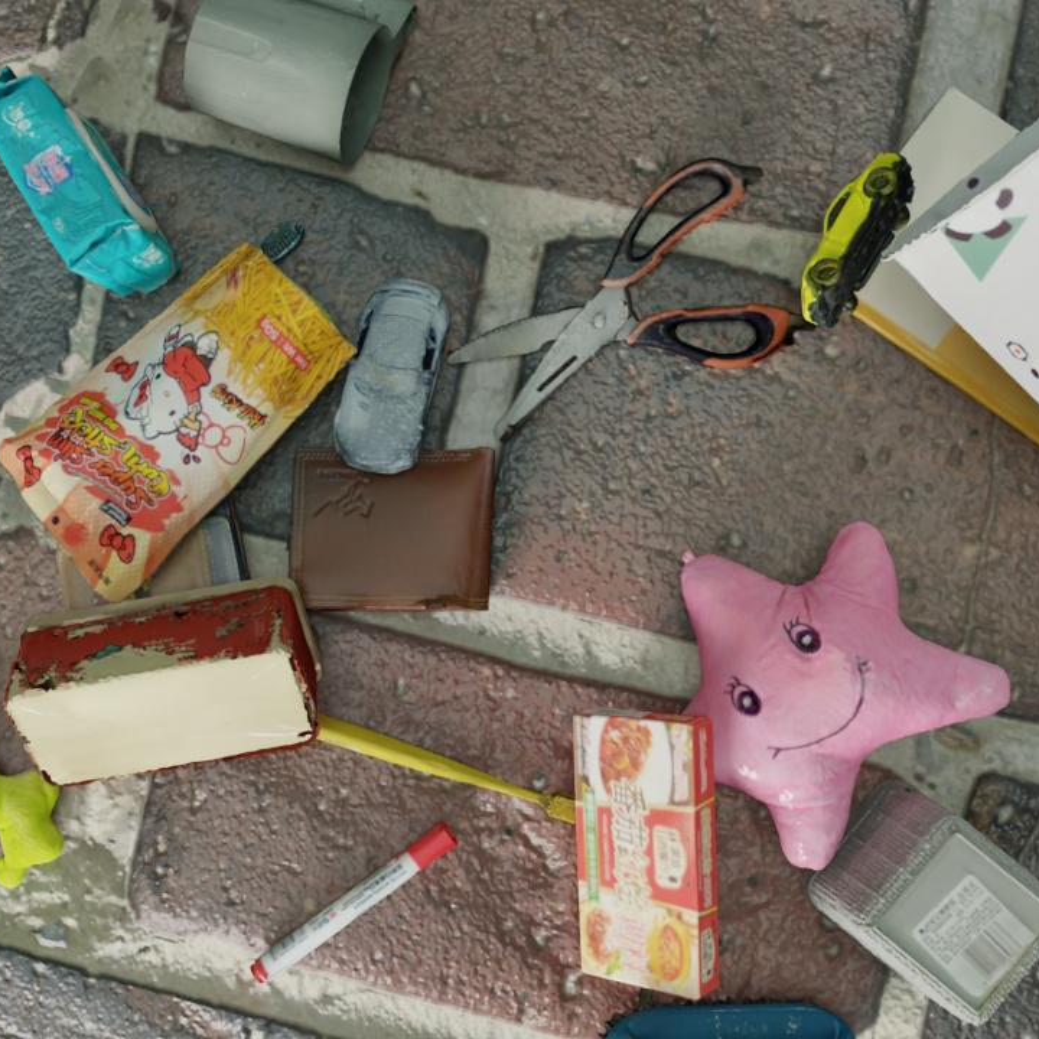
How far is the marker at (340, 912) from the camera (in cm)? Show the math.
Edges: (254, 977), (450, 832)
Physical span parallel to the image plane ≈ 14.5 cm
Span in pixels = √((450 - 254)² + (977 - 832)²) = 244 px
Focal length ≈ 1320 px
Depth = focal length · physical span / span in pixels = 1320 · 14.5 / 244 = 78.4 cm
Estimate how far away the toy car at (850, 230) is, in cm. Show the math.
Edges: (907, 159), (804, 320)
Physical span parallel to the image plane ≈ 11.0 cm
Span in pixels = √((907 - 804)² + (320 - 159)²) = 191 px
Depth = focal length · physical span / span in pixels = 1320 · 11.0 / 191 = 76.0 cm
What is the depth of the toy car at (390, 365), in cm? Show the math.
Edges: (416, 280), (367, 473)
Physical span parallel to the image plane ≈ 11.8 cm
Span in pixels = √((416 - 367)² + (473 - 280)²) = 199 px
Depth = focal length · physical span / span in pixels = 1320 · 11.8 / 199 = 78.3 cm
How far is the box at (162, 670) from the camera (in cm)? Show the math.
Edges: (4, 708), (317, 654)
Physical span parallel to the image plane ≈ 18.2 cm
Span in pixels = √((317 - 4)² + (708 - 654)²) = 318 px
Depth = focal length · physical span / span in pixels = 1320 · 18.2 / 318 = 75.5 cm
